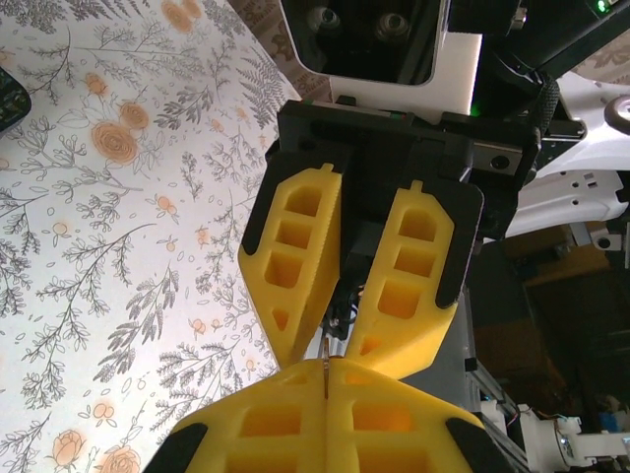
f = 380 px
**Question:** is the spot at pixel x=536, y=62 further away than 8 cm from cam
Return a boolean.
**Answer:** True

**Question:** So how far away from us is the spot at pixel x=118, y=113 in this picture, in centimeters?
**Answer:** 34.6 cm.

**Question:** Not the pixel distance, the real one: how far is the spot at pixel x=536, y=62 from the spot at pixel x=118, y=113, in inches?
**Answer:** 13.1 in.

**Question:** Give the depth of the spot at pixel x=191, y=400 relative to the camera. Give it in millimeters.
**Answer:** 312 mm.

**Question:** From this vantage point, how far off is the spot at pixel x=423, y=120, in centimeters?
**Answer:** 14.2 cm.

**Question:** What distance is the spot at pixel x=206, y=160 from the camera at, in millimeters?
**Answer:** 417 mm.

